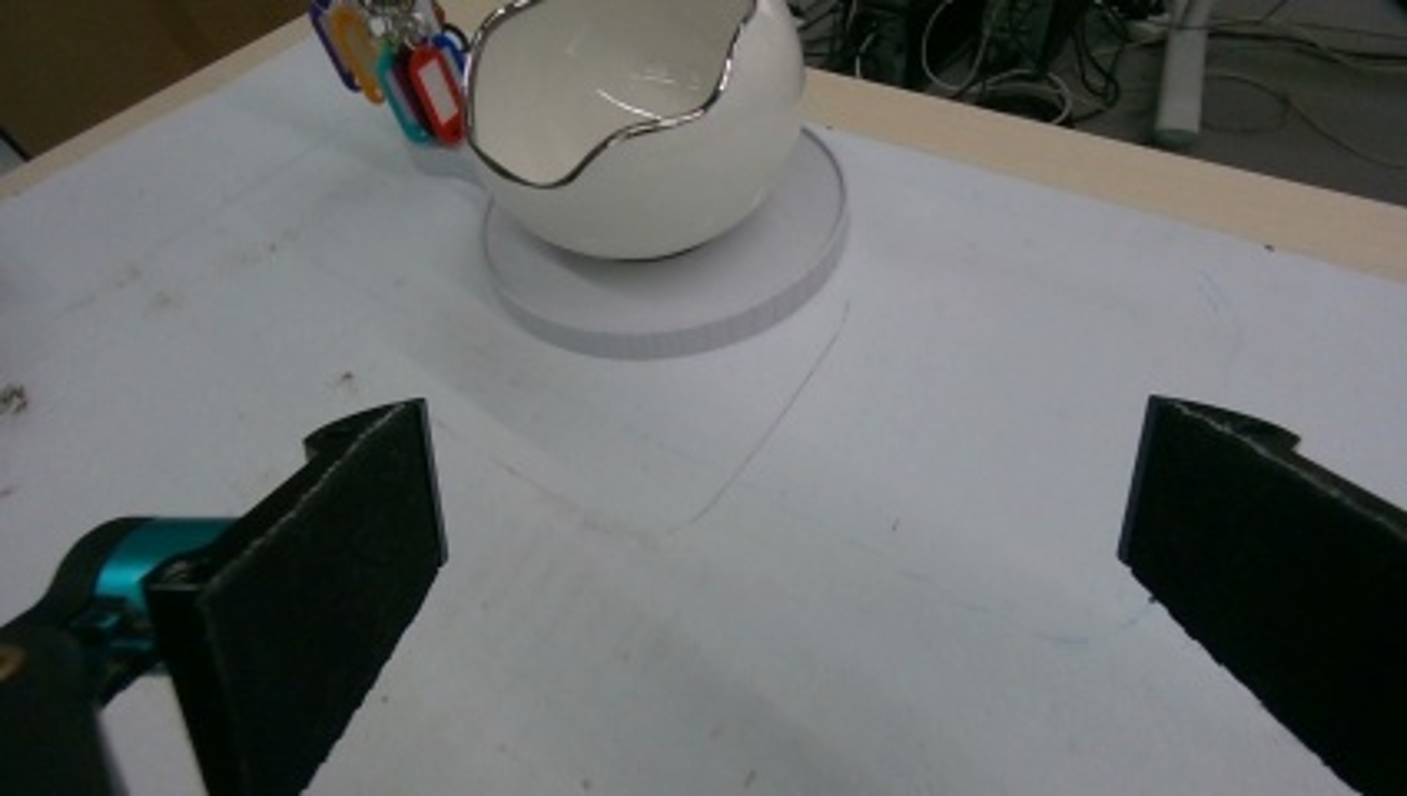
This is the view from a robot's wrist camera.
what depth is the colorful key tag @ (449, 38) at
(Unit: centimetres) 34.9 centimetres
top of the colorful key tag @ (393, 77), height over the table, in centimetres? 6.1 centimetres
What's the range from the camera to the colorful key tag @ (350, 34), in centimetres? 34.9 centimetres
